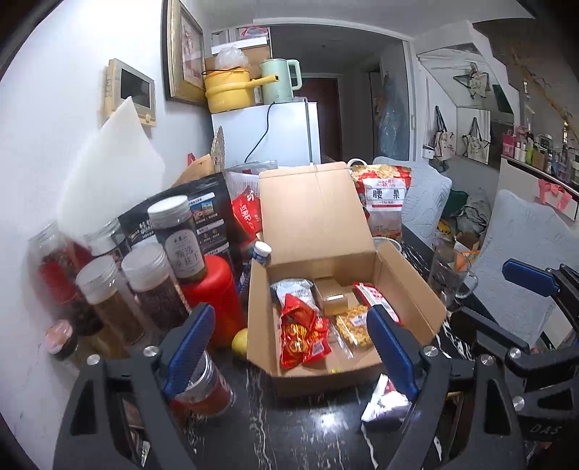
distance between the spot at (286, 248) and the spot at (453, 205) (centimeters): 211
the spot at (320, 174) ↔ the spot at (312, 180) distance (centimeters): 3
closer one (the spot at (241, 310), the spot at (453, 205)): spot at (241, 310)
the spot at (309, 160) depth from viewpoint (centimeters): 106
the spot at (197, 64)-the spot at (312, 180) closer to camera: spot at (312, 180)
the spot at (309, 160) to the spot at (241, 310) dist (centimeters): 90
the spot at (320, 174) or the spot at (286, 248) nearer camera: spot at (286, 248)
